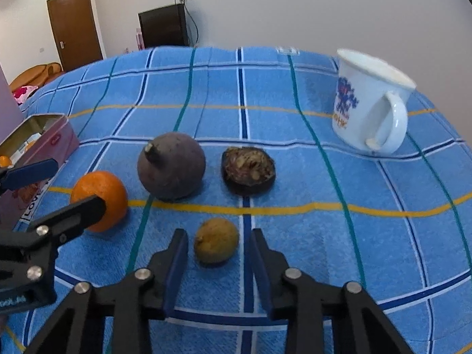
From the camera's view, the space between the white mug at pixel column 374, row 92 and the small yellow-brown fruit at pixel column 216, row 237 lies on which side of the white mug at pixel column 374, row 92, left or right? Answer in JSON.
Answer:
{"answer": "left"}
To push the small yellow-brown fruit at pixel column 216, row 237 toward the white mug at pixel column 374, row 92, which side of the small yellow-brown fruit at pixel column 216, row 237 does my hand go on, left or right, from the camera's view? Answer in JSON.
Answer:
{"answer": "left"}
